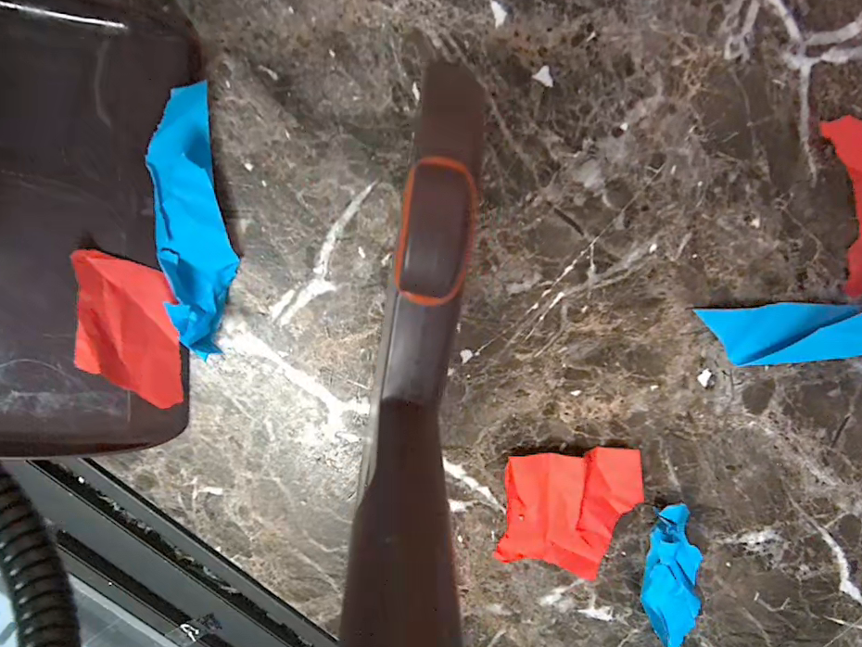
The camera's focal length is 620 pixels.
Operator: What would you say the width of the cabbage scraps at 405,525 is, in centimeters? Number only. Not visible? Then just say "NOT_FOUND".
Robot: NOT_FOUND
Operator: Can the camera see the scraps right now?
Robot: Yes.
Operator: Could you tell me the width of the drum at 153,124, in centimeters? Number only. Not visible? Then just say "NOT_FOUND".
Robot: NOT_FOUND
